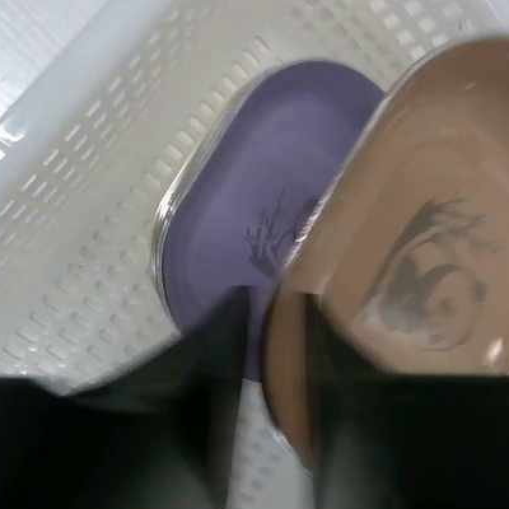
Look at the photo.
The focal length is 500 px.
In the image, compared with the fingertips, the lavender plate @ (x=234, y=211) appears higher.
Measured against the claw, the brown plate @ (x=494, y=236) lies right.
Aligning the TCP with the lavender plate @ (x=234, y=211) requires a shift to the left.
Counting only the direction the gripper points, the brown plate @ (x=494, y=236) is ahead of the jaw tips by 5 cm.
